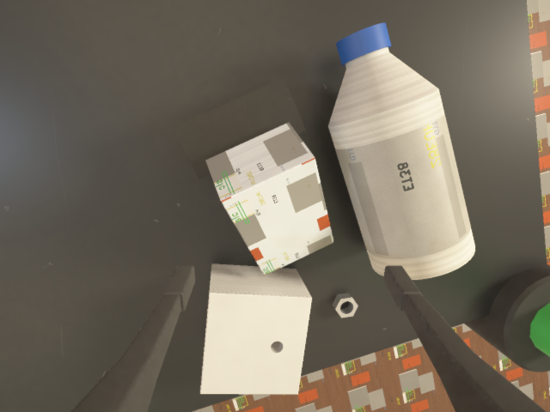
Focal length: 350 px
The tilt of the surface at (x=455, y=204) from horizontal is 28°.
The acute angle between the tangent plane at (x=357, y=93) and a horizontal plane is 57°.
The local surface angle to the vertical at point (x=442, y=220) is 85°.
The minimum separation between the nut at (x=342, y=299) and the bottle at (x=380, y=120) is 3.5 centimeters.
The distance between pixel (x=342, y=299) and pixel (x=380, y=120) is 14.3 centimeters.
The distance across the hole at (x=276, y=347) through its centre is 0.8 centimeters.
